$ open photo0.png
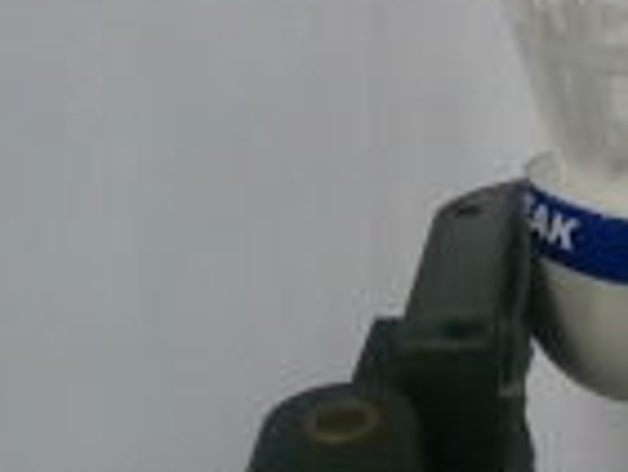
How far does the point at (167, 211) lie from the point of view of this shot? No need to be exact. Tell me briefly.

Somewhere near 20 cm.

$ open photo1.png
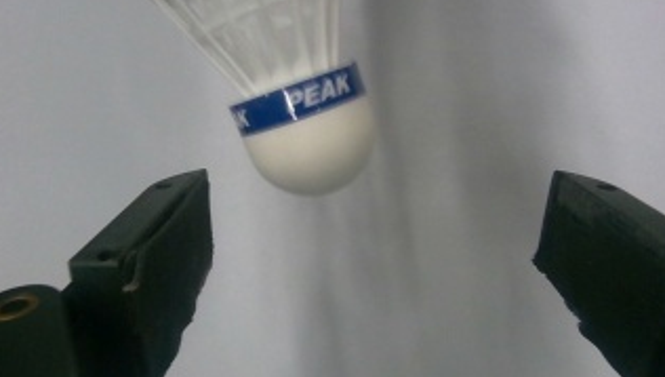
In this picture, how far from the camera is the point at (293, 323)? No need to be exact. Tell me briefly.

18 cm, roughly.

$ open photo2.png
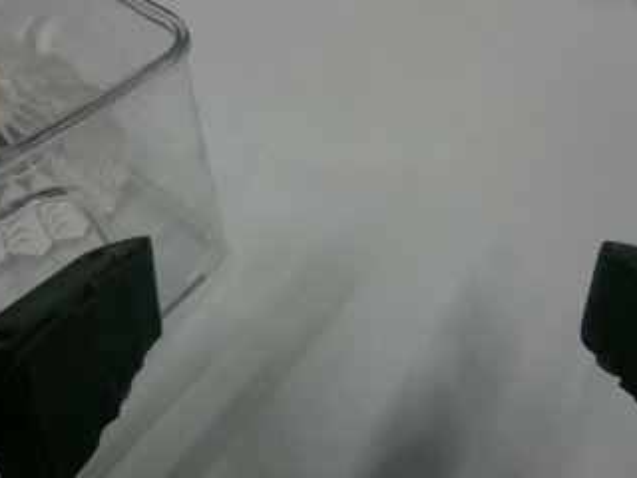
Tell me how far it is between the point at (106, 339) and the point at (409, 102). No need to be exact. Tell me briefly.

The distance is about 17 cm.

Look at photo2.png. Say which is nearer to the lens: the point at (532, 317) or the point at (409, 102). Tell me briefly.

That's the point at (532, 317).

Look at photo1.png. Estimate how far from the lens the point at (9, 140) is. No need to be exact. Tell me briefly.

Depth: 18 cm.

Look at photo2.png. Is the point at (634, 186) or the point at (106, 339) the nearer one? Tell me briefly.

That's the point at (106, 339).

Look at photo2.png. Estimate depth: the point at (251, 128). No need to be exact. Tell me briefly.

Roughly 18 cm from the viewpoint.

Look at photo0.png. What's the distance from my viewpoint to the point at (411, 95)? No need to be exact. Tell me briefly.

Its depth is about 19 cm.

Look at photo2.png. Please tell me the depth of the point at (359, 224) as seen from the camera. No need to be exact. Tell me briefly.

The point at (359, 224) sits about 16 cm away.

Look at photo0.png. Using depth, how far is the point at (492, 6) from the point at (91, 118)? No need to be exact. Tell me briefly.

Looks like 8 cm.

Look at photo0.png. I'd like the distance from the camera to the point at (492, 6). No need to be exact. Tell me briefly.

Somewhere near 19 cm.

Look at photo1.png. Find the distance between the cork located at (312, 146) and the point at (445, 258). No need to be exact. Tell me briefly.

Somewhere around 12 cm.

